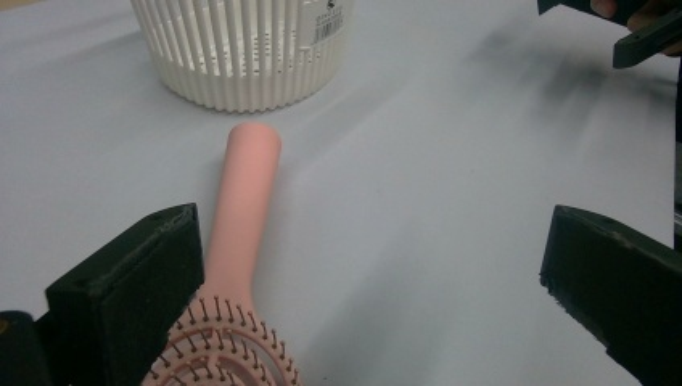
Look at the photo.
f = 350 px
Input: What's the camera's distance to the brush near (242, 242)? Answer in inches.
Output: In camera coordinates, the brush near (242, 242) has a depth of 6.4 in.
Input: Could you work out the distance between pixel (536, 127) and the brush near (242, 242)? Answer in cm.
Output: As the crow flies, pixel (536, 127) to the brush near (242, 242) is 25.2 cm.
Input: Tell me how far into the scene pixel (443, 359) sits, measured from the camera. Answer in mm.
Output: Pixel (443, 359) has a depth from the camera of 162 mm.
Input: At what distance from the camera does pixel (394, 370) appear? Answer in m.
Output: Pixel (394, 370) has a depth from the camera of 0.156 m.
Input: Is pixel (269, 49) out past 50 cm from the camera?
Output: no
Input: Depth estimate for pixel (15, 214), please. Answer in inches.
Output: The range from the camera to pixel (15, 214) is 6.9 in.
